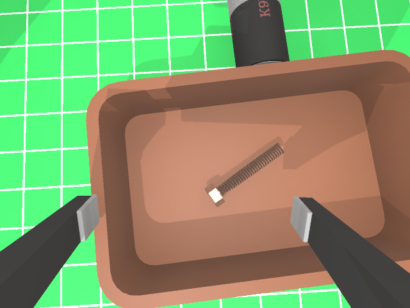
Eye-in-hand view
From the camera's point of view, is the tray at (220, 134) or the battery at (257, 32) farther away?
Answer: The tray.
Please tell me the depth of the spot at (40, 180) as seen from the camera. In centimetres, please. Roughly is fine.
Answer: 16 cm.
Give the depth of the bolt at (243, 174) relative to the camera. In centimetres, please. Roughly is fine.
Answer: 15 cm.
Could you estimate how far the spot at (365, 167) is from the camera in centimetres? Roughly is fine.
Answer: 16 cm.
